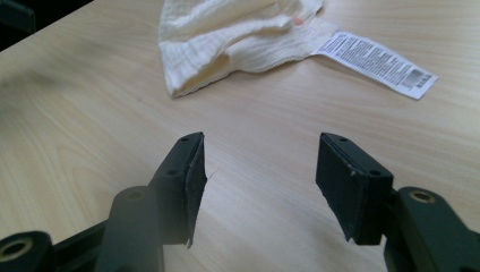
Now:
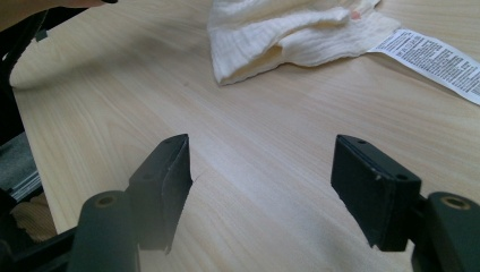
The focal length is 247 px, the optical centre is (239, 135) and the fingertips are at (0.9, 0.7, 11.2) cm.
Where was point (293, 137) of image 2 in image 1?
[244, 142]
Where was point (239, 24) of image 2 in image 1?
[188, 36]
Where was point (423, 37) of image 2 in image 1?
[357, 38]
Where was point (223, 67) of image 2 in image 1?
[174, 79]
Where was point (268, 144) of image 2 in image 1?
[220, 151]
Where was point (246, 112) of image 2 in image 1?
[198, 122]
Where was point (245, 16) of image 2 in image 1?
[193, 28]
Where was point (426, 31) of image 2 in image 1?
[359, 32]
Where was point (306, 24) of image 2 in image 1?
[250, 32]
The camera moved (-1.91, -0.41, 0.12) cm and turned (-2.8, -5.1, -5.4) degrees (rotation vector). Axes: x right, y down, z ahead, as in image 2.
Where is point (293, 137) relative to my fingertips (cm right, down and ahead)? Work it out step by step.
In image 1: (244, 142)
Lens distortion: small
With the camera's turn undone = (244, 142) rotated by (2.8, 5.1, 5.4) degrees = (266, 131)
Disparity in x = 266 − 293 = -27 px
Pixels from centre = 266 − 239 = 27 px
Depth = (focal length × move right − pixels from centre × move ahead) ÷ disparity = (247 × (-1.91) − 27 × 0.12) ÷ (-27) = (-471.77 − 3.24) ÷ (-27) = -475.01 ÷ (-27) = 17.6 cm
Right of the camera = (x − centre x) × depth ÷ focal length = (293 − 239) × 17.6 ÷ 247 = 3.8 cm
Down from the camera = (y − centre y) × depth ÷ focal length = (137 − 135) × 17.6 ÷ 247 = 0.1 cm
From the fingertips = (right, down, depth) − fingertips = (3.8, 0.1, 17.6) − (0.9, 0.7, 11.2) = (2.9, -0.6, 6.4) cm
Would closing now pinch that exact spot? no
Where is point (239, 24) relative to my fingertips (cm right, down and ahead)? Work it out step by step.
In image 1: (188, 36)
Lens distortion: small
With the camera's turn undone = (188, 36) rotated by (2.8, 5.1, 5.4) degrees = (220, 20)
Disparity in x = 220 − 239 = -19 px
Pixels from centre = 220 − 239 = -19 px
Depth = (focal length × move right − pixels from centre × move ahead) ÷ disparity = (247 × (-1.91) − (-19) × 0.12) ÷ (-19) = (-471.77 − (-2.28)) ÷ (-19) = -469.49 ÷ (-19) = 24.7 cm
Right of the camera = (x − centre x) × depth ÷ focal length = (239 − 239) × 24.7 ÷ 247 = 0.0 cm
Down from the camera = (y − centre y) × depth ÷ focal length = (24 − 135) × 24.7 ÷ 247 = -11.1 cm
From the fingertips = (right, down, depth) − fingertips = (0.0, -11.1, 24.7) − (0.9, 0.7, 11.2) = (-0.9, -11.8, 13.5) cm
Would closing now pinch that exact spot? no
